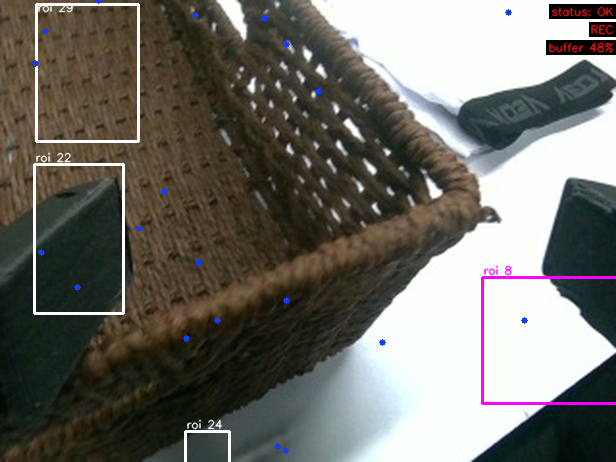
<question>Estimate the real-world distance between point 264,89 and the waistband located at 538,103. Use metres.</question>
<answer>0.222 m</answer>
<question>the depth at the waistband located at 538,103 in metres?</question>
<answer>0.310 m</answer>
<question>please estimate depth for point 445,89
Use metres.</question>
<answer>0.338 m</answer>
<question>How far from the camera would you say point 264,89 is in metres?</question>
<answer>0.205 m</answer>
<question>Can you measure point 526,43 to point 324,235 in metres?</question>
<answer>0.345 m</answer>
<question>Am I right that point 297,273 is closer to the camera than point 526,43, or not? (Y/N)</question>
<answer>Y</answer>
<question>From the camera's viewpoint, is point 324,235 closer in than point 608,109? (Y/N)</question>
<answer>Y</answer>
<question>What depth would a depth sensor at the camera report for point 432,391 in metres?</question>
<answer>0.202 m</answer>
